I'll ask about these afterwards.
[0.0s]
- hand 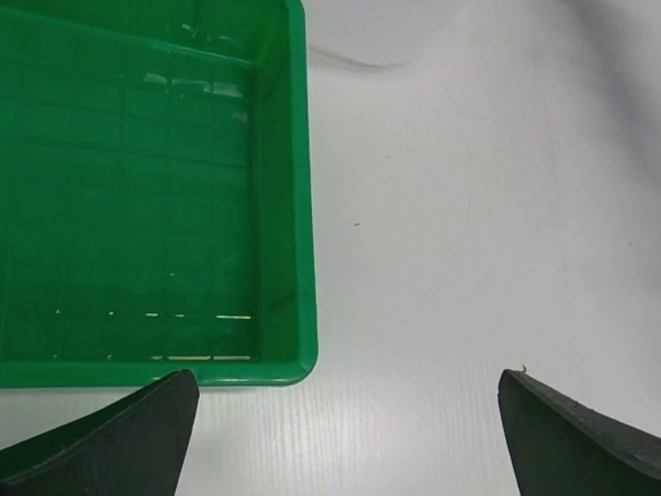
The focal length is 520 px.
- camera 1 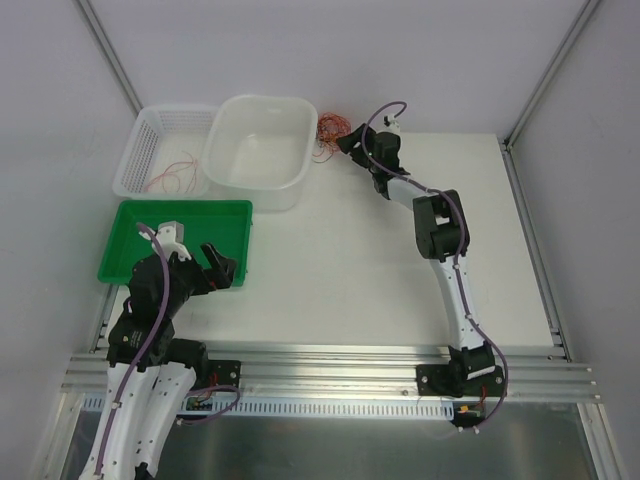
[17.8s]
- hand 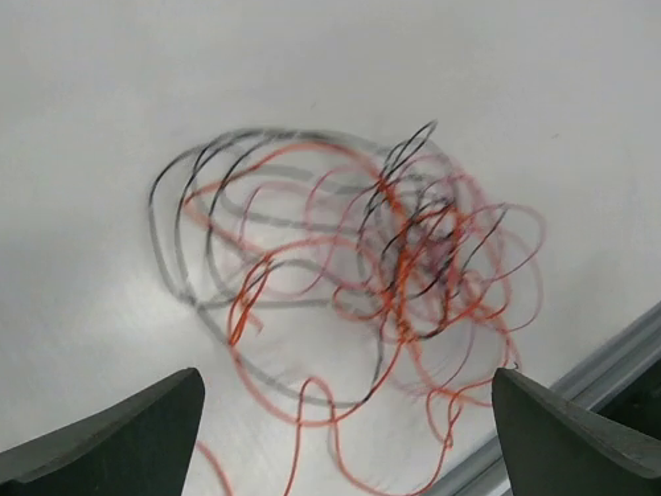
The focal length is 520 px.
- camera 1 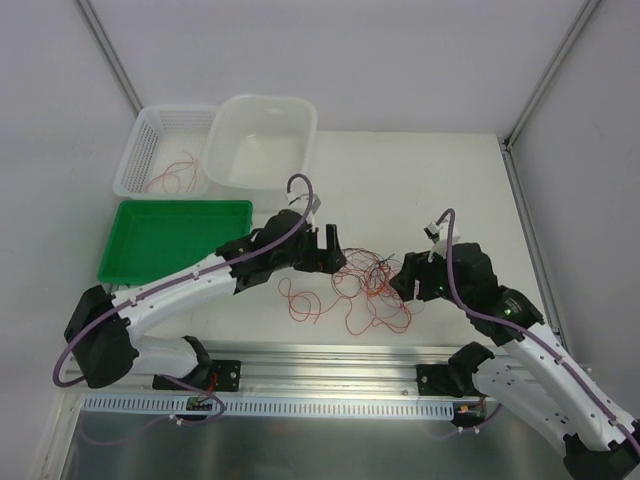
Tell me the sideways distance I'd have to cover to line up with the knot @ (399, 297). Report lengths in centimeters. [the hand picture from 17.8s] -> Right by 3.4 centimeters
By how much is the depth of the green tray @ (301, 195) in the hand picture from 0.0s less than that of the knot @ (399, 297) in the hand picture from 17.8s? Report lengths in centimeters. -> 5.7 centimeters
